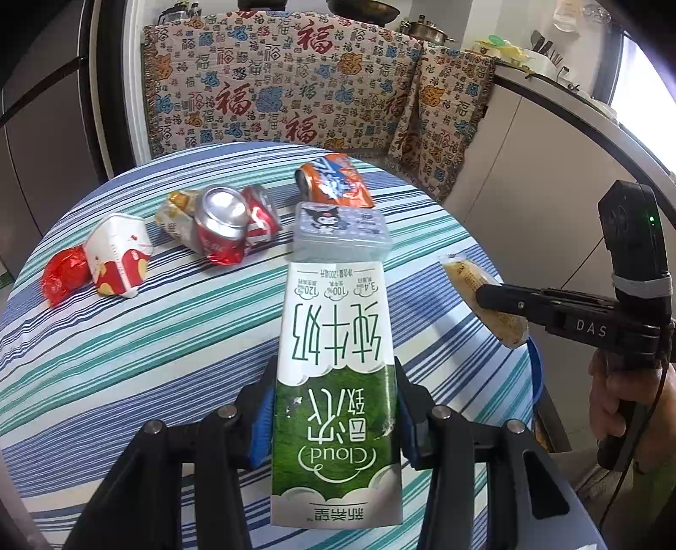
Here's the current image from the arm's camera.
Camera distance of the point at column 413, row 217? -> About 12.8 in.
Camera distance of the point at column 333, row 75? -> About 25.5 in.
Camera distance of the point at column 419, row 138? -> About 32.9 in.
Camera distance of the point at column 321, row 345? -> About 4.0 in.
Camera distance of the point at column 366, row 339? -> About 4.0 in.
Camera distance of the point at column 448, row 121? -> About 27.0 in.
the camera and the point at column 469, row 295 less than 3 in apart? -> no
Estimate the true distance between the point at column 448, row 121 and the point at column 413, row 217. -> Just about 26.1 in.
